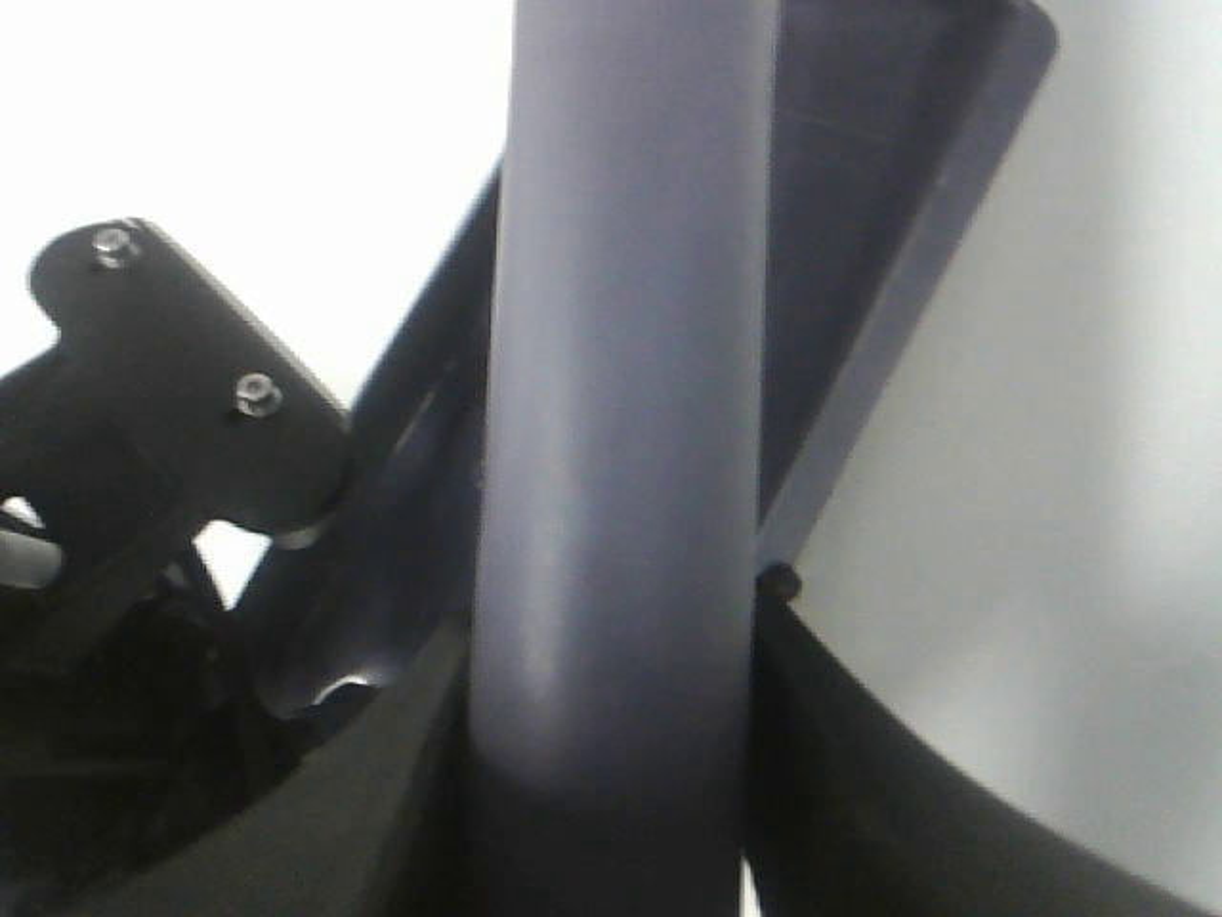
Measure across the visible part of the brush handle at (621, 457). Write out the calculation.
Physical size: about 2.8 cm
Endpoints: (485, 451), (757, 464)
Size in the image = sqrt((757 - 485)^2 + (464 - 451)^2) = 272 px
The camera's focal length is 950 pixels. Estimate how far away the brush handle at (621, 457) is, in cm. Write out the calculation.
Distance = focal length * physical size / size in the image = 950 * 2.8 / 272 = 9.8 cm
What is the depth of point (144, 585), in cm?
15.9
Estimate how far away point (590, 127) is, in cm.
9.2
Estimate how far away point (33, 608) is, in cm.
15.0
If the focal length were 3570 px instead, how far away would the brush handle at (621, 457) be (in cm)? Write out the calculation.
Distance = focal length * physical size / size in the image = 3570 * 2.8 / 272 = 36.8 cm
